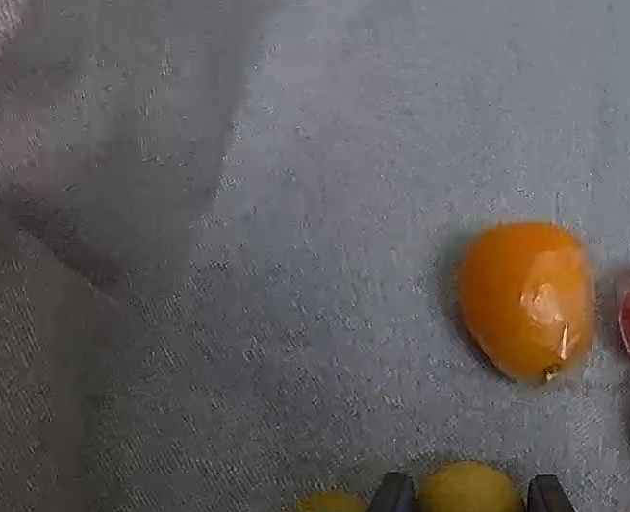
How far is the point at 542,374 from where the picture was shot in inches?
6.69

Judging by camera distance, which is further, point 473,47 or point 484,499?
point 473,47

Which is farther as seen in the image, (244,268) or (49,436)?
(244,268)

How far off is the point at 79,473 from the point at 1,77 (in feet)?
0.320

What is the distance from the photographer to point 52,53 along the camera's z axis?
14.7 centimetres

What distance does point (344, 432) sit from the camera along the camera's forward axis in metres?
0.186

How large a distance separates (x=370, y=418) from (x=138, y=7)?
0.124 metres

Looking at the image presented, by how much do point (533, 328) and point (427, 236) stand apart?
5.2 centimetres

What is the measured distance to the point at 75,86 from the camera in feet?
0.517

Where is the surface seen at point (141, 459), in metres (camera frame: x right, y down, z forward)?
(-0.050, 0.055, 0.190)

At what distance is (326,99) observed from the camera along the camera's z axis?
0.234 meters

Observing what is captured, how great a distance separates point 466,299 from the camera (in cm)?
17.6

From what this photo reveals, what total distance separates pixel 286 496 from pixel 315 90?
13.0 cm

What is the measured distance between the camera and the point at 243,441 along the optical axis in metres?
0.190

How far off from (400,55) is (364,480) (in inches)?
5.56

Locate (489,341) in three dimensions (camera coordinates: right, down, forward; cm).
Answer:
(4.3, 2.1, 17.1)

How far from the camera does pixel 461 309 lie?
179mm

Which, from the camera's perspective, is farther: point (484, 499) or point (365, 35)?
point (365, 35)

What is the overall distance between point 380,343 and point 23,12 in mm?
125

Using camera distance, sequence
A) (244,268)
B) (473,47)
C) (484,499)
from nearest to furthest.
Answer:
(484,499), (244,268), (473,47)

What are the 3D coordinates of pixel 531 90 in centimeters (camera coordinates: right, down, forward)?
(7.0, -5.6, 22.5)

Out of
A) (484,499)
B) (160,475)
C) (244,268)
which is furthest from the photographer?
(244,268)

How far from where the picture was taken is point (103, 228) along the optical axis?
0.593ft
